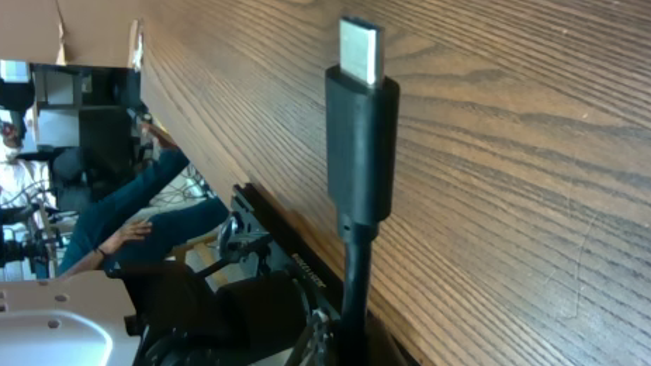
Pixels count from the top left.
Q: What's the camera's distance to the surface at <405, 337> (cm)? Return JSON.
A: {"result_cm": 32}
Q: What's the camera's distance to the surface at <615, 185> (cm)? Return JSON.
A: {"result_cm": 20}
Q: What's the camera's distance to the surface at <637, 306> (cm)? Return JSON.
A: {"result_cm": 20}
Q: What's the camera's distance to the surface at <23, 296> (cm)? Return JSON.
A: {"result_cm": 26}
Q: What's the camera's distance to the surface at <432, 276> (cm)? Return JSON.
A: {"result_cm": 30}
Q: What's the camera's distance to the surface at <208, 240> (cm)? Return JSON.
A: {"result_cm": 178}
